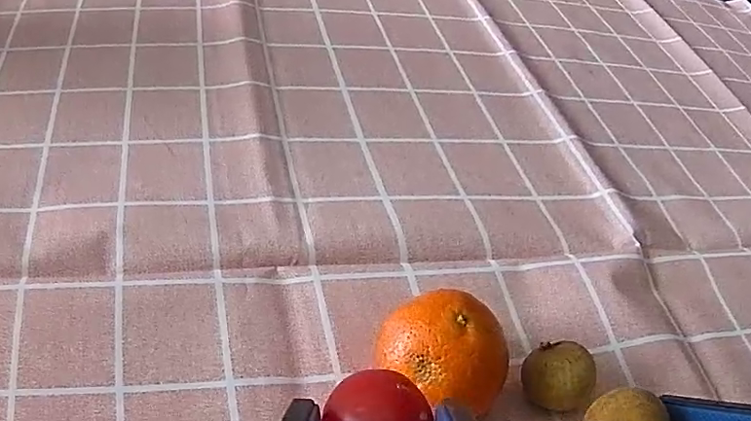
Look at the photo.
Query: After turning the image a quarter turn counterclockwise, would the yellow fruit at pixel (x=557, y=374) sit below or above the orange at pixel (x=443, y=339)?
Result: above
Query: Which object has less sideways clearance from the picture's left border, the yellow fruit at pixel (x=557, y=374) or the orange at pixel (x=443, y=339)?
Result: the orange
